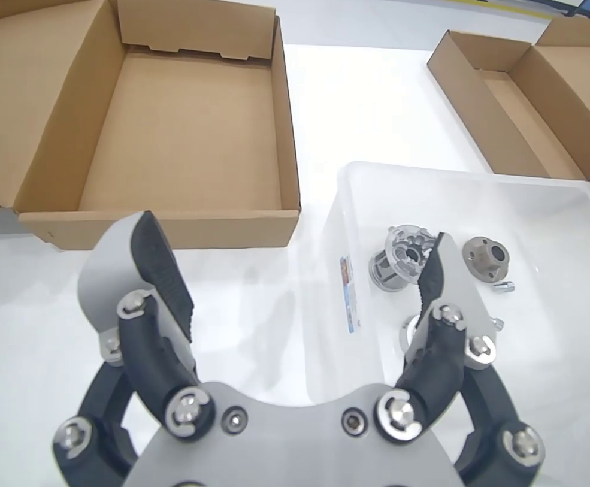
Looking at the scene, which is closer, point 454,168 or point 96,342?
point 96,342

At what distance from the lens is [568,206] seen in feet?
1.060

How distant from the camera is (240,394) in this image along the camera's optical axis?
6.8cm

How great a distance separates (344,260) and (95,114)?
320 mm

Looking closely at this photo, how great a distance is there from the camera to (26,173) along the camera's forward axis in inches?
8.13

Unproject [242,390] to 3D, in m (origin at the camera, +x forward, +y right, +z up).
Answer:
(0.250, -0.045, -0.126)

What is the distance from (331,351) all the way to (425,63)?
51.3 centimetres

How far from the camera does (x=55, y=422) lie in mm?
211

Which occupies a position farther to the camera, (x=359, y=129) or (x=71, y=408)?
(x=359, y=129)

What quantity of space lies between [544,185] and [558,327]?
0.547ft

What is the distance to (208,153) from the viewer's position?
330 millimetres

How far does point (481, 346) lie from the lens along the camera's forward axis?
85 millimetres

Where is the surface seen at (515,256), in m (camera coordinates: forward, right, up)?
(0.366, 0.276, -0.016)

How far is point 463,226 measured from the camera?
1.194 ft

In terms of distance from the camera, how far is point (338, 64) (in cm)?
44.4

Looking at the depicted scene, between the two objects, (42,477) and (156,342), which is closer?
(156,342)

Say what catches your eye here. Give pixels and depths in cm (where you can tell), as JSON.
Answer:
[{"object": "ribbed metal cage hub", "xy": [399, 257], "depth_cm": 26.5}, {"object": "clear plastic tray", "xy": [556, 192]}, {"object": "flanged hub", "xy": [484, 255], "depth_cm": 33.6}]

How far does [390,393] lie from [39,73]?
39.2cm
